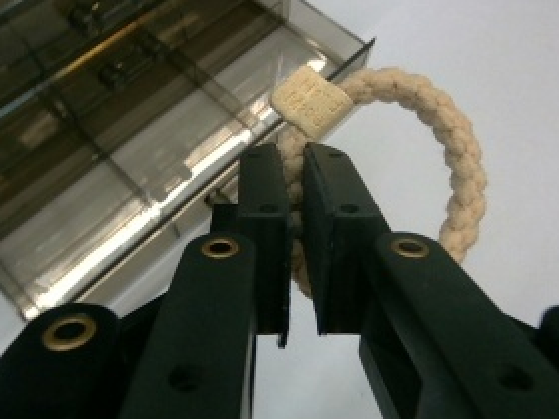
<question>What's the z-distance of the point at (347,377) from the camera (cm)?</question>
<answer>19.7 cm, roughly.</answer>
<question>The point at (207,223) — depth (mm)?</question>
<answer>The point at (207,223) sits about 229 mm away.</answer>
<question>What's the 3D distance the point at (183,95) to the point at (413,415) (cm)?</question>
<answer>Close to 22.9 cm.</answer>
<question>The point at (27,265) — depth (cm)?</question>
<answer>It's 21.2 cm away.</answer>
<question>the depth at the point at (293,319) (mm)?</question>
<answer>208 mm from the camera.</answer>
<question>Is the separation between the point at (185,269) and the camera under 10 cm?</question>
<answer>Yes.</answer>
